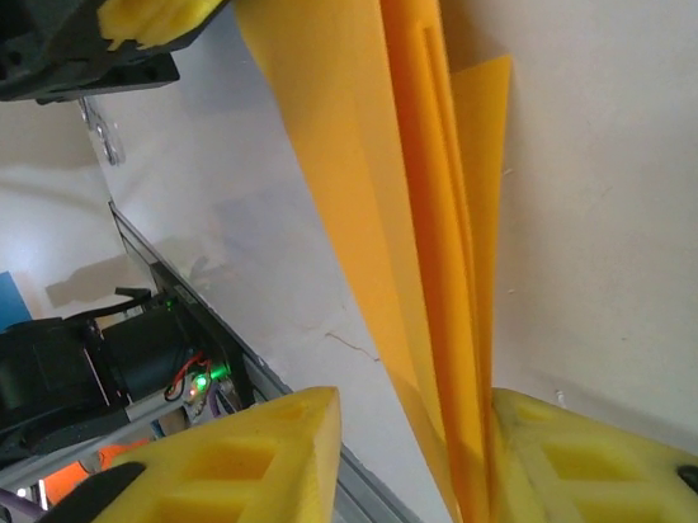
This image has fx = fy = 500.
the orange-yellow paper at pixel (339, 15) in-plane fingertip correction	1.6 cm left, 6.6 cm up
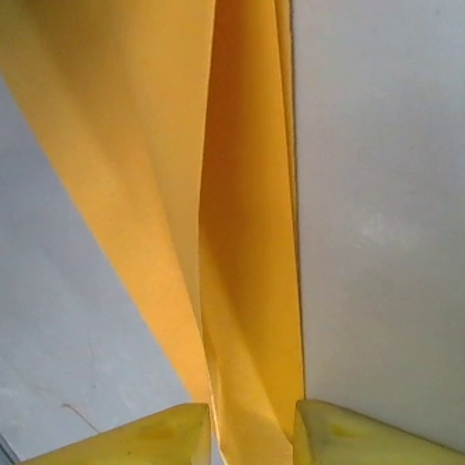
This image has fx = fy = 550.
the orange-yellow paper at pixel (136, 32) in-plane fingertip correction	2.0 cm left, 6.1 cm up
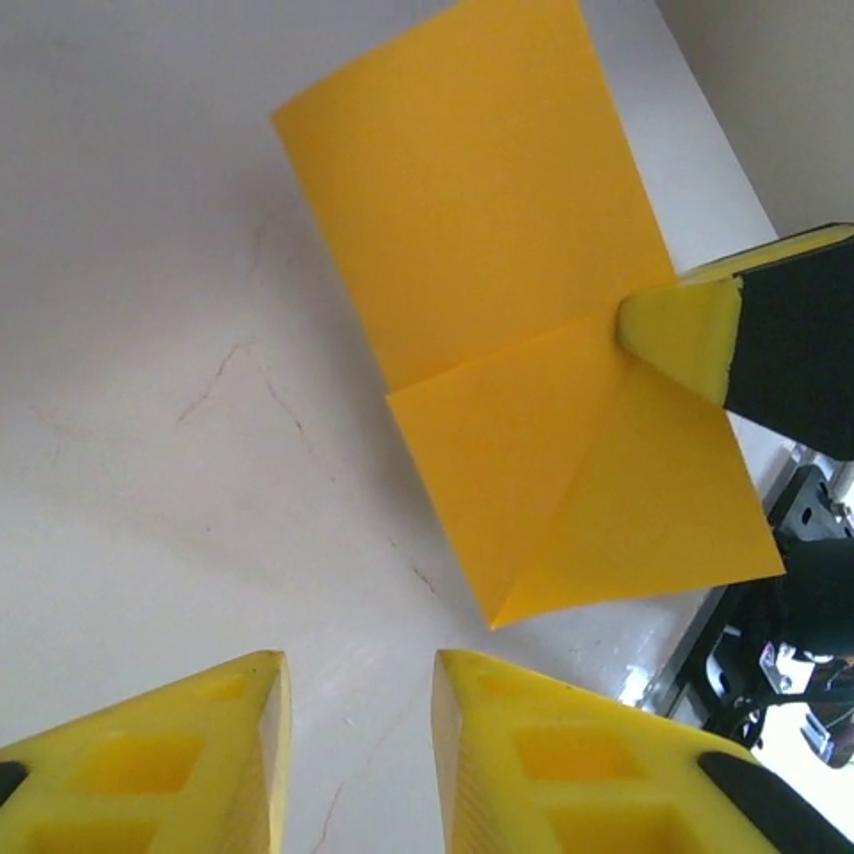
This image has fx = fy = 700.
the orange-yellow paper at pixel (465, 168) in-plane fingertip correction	3.2 cm right, 5.1 cm up
